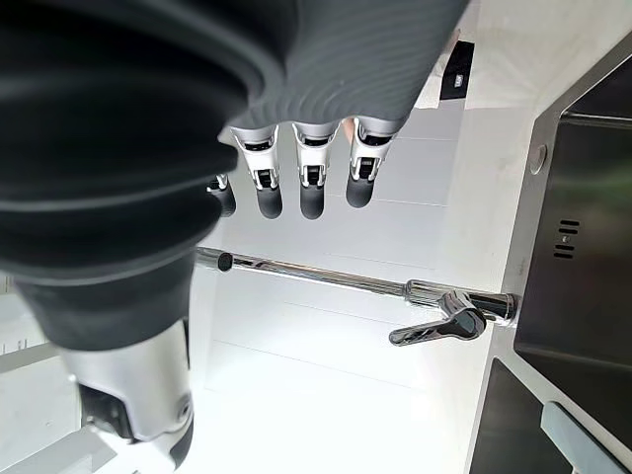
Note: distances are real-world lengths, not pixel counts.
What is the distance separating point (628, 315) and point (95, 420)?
544 mm

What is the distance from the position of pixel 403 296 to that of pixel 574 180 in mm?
255

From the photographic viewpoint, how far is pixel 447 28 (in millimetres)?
69

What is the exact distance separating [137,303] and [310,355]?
1.561 m

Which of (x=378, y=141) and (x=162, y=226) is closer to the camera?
(x=162, y=226)

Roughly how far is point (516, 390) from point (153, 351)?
556 mm

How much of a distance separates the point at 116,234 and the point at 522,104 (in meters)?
0.755

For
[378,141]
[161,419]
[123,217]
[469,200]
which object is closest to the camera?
[123,217]

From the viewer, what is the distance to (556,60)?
485 mm

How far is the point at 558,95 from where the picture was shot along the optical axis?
0.458 metres

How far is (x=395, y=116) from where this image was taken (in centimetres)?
9.6

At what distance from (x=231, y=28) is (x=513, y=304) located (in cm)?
50.3

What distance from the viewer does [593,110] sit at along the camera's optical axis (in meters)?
0.349

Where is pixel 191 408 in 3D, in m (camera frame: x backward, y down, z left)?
(-0.088, 0.044, 0.031)

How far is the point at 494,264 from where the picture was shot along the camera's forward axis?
576 millimetres

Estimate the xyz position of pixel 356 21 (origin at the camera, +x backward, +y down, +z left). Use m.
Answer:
(-0.063, -0.047, -0.011)

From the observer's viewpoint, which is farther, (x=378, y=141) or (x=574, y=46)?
(x=574, y=46)

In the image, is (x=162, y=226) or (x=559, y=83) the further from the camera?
(x=559, y=83)

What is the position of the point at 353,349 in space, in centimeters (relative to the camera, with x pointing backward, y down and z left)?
(-148.7, 46.0, -24.9)

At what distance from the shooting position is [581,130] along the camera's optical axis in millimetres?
375

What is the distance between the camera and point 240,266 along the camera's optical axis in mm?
491

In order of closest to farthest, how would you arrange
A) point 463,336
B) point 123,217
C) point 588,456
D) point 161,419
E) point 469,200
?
1. point 123,217
2. point 161,419
3. point 588,456
4. point 463,336
5. point 469,200

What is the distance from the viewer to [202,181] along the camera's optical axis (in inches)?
2.37
